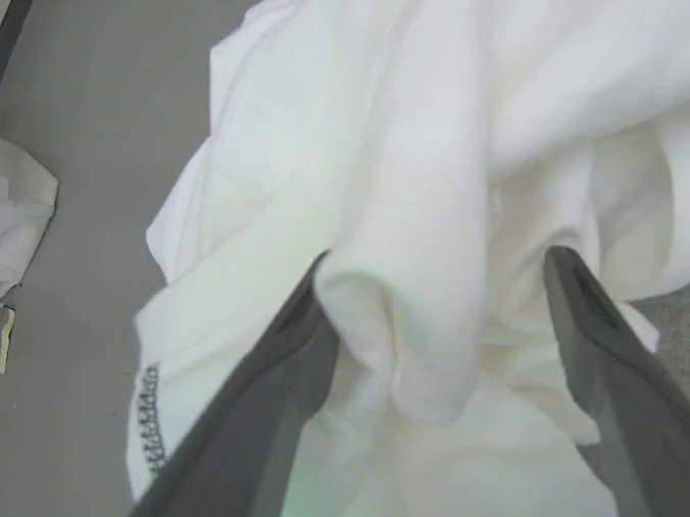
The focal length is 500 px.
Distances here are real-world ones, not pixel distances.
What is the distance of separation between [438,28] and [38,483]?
1.106 m

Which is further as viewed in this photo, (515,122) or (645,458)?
(515,122)

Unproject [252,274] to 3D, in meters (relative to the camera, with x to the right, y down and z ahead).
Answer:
(-0.020, 0.003, 0.113)

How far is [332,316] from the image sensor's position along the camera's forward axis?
0.302 feet

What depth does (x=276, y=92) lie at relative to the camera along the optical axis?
0.116 meters

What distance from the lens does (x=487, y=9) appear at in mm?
84

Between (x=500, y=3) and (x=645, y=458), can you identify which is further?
(x=500, y=3)

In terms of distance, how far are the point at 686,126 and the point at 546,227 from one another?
4.2 cm

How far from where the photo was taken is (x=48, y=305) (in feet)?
3.493

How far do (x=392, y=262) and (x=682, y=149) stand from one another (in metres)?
0.076

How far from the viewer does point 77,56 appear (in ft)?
4.171

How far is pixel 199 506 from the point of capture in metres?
0.063

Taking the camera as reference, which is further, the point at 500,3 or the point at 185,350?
the point at 185,350

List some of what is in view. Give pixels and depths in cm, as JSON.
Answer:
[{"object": "floor", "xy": [75, 92], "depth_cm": 123.0}, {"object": "white long-sleeved shirt", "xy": [596, 52], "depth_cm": 7.7}]

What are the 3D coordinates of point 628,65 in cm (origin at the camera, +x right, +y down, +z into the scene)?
(4.8, -3.3, 7.7)

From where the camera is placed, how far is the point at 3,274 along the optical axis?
1110 mm

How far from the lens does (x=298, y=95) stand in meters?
0.112
